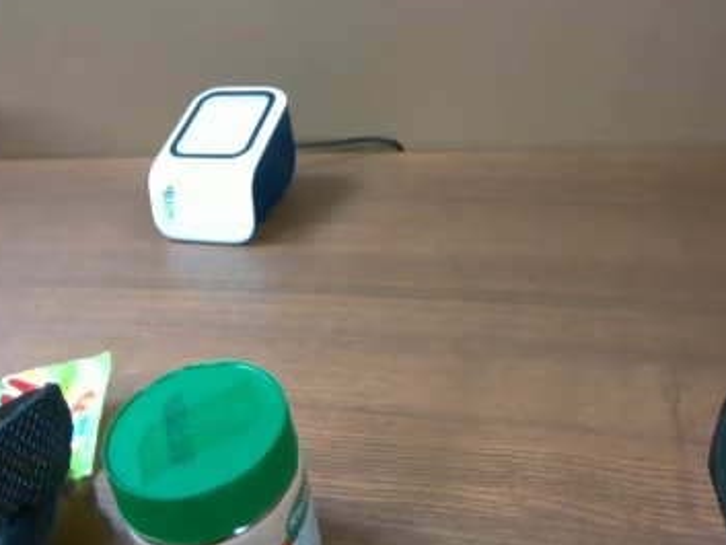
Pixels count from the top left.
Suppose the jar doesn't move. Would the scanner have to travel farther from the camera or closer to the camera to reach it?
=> Closer.
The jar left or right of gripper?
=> Left.
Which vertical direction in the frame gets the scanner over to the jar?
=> Down.
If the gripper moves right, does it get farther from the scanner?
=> Yes.
